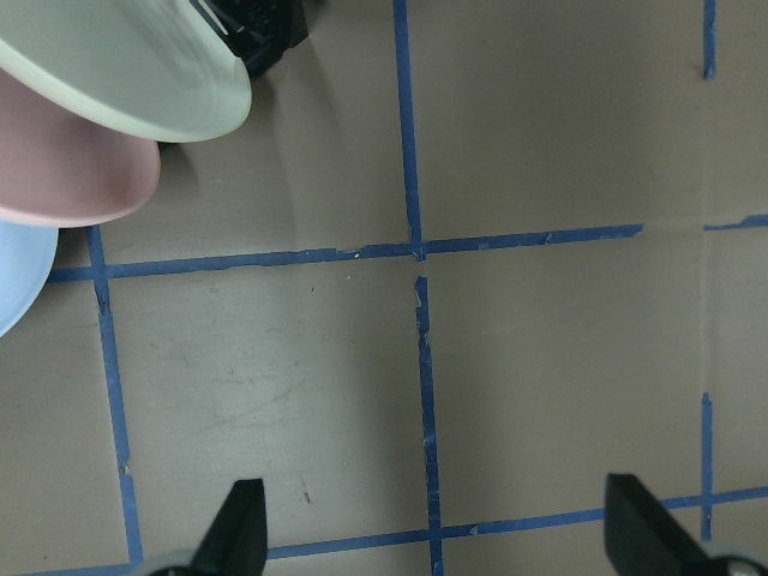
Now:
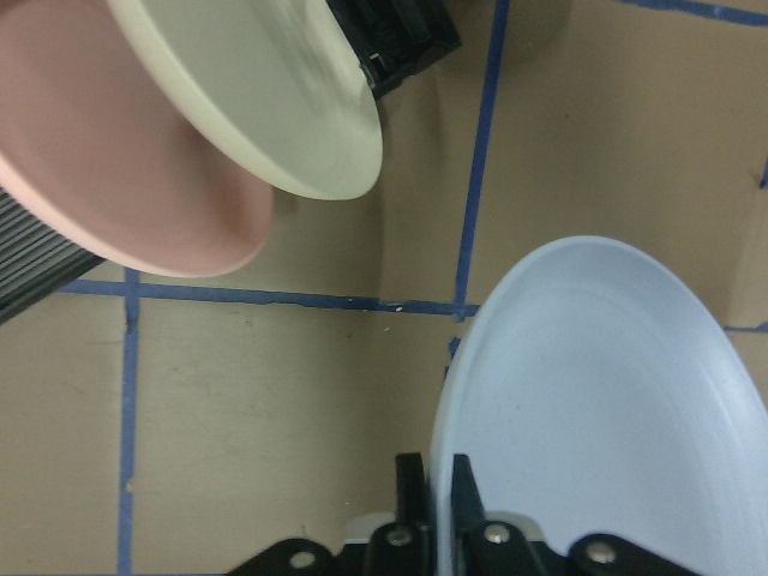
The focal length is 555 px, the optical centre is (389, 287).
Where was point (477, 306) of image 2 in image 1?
[435, 242]
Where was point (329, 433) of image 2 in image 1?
[311, 391]
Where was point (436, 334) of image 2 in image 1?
[399, 276]
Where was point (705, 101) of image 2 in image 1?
[623, 2]
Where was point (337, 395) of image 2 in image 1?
[312, 351]
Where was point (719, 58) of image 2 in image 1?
out of view
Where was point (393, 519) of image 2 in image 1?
on the gripper
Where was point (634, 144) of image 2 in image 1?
[560, 56]
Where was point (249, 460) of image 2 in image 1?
[237, 428]
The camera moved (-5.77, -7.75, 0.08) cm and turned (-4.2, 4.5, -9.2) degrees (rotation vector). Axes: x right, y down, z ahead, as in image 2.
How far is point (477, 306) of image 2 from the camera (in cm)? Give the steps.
Match in image 1: (435, 242)
Lens distortion: small
Without the rotation = (435, 242) rotated by (4.2, -4.5, 9.2) degrees = (402, 206)
Parallax in y = 206 − 306 = -100 px
Pixels from centre = 206 − 287 = -81 px
Depth = (focal length × move down − pixels from centre × move ahead) / parallax = (555 × (-7.75) − (-81) × 0.08) / (-100) = (-4301.25 − (-6.48)) / (-100) = -4294.77 / (-100) = 42.9 cm
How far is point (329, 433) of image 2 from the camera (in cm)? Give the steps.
Match in image 1: (311, 391)
Lens distortion: small
Without the rotation = (311, 391) rotated by (4.2, -4.5, 9.2) degrees = (255, 333)
Parallax in y = 333 − 433 = -100 px
Pixels from centre = 333 − 287 = 46 px
Depth = (focal length × move down − pixels from centre × move ahead) / parallax = (555 × (-7.75) − 46 × 0.08) / (-100) = (-4301.25 − 3.68) / (-100) = -4304.93 / (-100) = 43.0 cm
